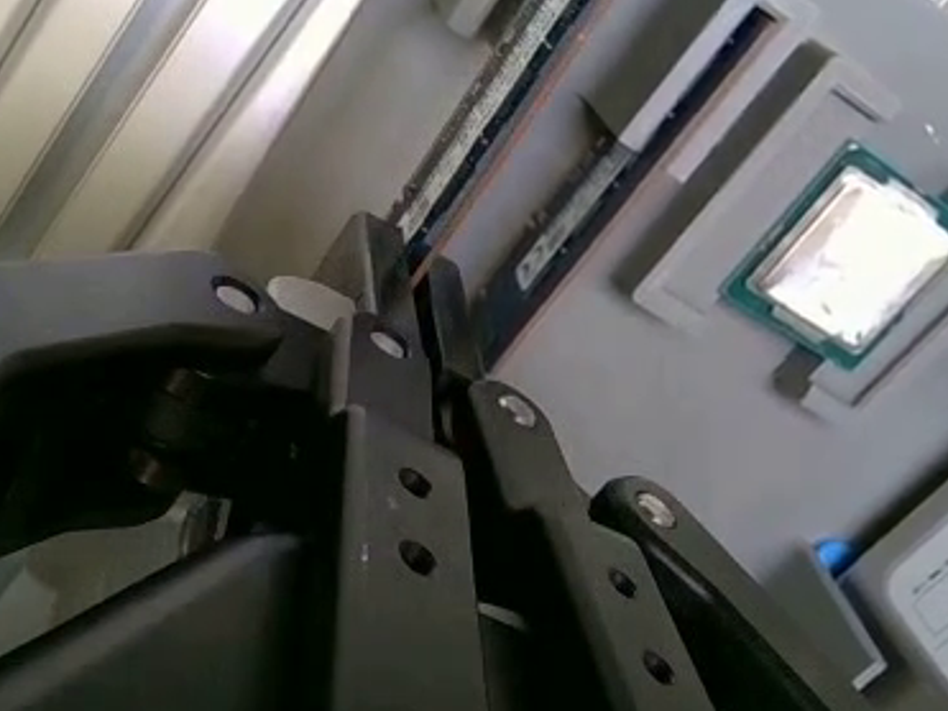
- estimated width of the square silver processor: 3.2 cm
